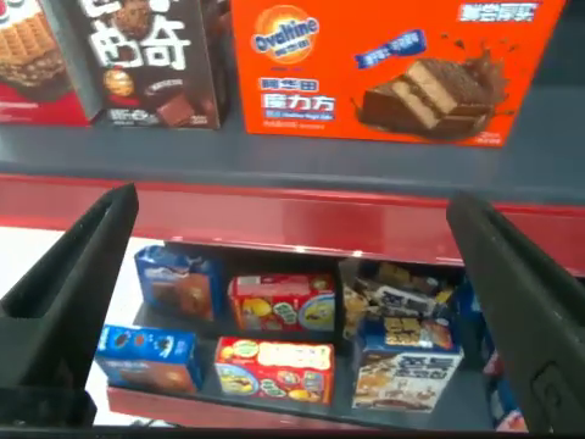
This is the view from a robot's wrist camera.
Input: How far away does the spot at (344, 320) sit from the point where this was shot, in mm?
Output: 592
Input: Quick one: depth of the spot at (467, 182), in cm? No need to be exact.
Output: 24
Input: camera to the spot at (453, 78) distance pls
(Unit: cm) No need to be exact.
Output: 24
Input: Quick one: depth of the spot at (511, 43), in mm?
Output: 222
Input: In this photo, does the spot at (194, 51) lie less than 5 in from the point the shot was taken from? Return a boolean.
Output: False
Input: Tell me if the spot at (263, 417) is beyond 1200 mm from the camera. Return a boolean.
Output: False
